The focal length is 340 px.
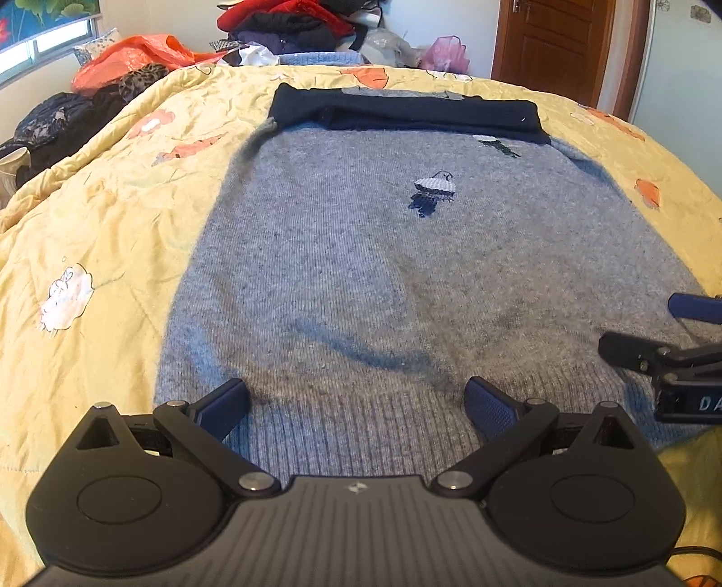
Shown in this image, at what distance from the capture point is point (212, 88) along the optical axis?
0.512 metres

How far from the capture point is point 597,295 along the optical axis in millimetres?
183

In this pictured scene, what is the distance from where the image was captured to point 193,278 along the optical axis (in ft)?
0.614

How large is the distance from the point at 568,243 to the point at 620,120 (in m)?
0.776

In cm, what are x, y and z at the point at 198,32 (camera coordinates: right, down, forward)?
(-121.1, -205.7, 176.1)

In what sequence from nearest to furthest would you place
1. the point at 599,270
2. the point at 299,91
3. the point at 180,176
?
the point at 599,270 → the point at 180,176 → the point at 299,91

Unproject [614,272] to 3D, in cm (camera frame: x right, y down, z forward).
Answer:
(19.5, -2.1, 20.0)

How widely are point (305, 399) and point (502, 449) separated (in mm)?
93

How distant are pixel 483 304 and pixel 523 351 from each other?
0.036m

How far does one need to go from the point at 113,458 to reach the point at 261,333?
114 millimetres

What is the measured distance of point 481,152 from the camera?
1.043 ft

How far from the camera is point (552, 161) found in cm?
32.7

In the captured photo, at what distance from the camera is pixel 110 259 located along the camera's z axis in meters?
0.207

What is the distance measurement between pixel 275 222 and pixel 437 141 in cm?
21.5

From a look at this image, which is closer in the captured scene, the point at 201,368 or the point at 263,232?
the point at 201,368

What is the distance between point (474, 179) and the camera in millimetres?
276

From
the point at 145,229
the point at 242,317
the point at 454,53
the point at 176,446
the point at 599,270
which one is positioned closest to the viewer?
the point at 176,446

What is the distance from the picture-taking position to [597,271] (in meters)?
0.199

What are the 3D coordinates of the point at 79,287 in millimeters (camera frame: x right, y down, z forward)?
(-206, -9, 188)

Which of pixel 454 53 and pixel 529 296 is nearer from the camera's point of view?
pixel 529 296

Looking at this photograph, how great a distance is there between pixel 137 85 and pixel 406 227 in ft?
2.546

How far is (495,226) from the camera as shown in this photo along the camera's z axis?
23.0 cm

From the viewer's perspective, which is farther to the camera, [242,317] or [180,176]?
[180,176]
